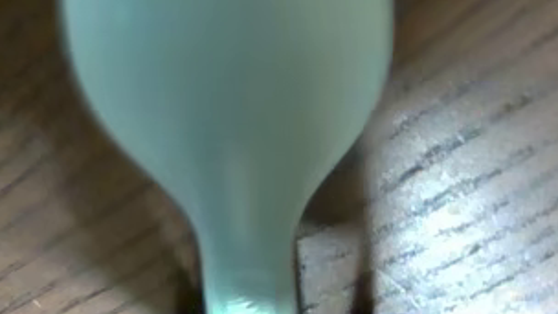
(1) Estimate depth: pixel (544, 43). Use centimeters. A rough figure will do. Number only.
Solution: 7
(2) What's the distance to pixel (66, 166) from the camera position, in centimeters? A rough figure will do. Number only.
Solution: 8
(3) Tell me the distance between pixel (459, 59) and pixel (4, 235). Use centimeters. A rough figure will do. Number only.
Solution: 6
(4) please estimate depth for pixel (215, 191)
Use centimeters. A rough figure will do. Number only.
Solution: 8
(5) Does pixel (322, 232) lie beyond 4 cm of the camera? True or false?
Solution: True
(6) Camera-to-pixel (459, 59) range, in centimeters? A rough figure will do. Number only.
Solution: 7
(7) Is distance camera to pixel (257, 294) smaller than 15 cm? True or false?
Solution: True
